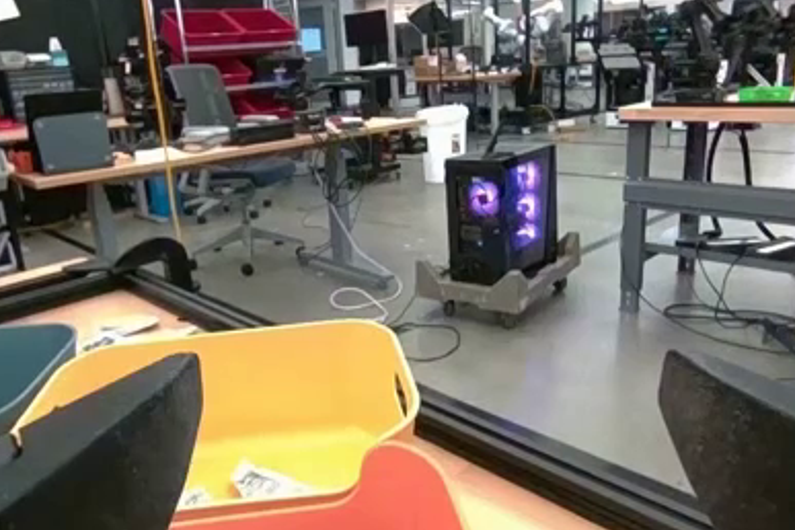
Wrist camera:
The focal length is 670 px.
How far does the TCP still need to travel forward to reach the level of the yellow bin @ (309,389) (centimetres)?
29.1 cm along the approach axis.
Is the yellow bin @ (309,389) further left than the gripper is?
Yes.
